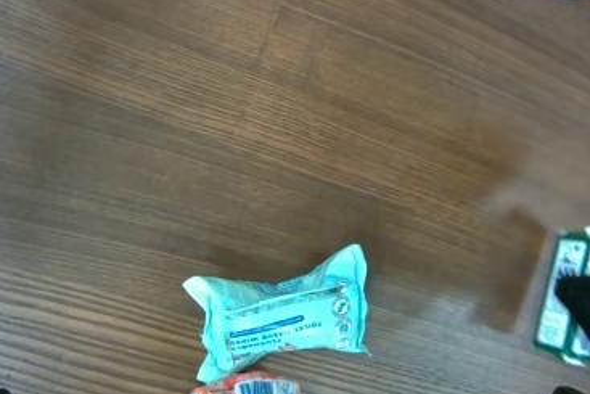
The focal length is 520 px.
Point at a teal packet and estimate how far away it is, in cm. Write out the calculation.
Pixel: (303, 312)
Endpoints: (205, 328), (364, 297)
Size in the image = √((364 - 205)² + (328 - 297)²) = 162 px
True size ≈ 10.6 cm
Distance = focal length × true size / size in the image = 520 × 10.6 / 162 = 34.0 cm
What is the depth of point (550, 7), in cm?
41.3
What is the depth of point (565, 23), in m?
0.419
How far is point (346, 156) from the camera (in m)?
0.379
